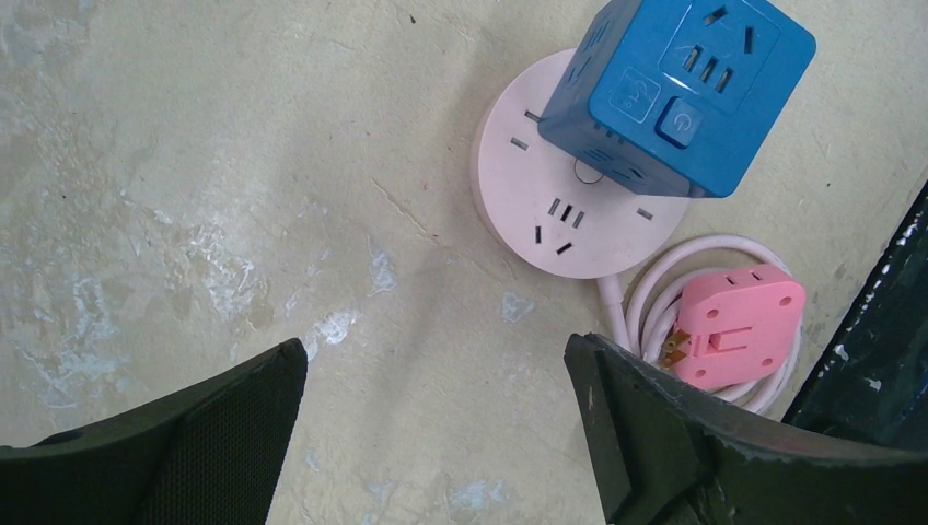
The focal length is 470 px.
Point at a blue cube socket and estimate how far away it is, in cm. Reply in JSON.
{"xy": [684, 71], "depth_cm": 14.4}
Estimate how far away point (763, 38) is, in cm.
14.5
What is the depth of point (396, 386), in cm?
24.4
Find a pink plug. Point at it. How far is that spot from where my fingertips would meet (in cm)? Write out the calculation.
Where the fingertips would meet: pixel (445, 344), depth ≈ 14.8 cm
Pink plug: pixel (742, 303), depth ≈ 22.0 cm
Forward = object depth - fingertip depth = 22.0 - 14.8 = 7.2 cm
Right of the fingertips ≈ 13.6 cm
Down from the fingertips ≈ -0.7 cm
Total distance = sqrt(forward^2 + right^2 + down^2) = sqrt(7.2^2 + 13.6^2 + (-0.7)^2) = 15.4 cm
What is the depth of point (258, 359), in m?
0.119
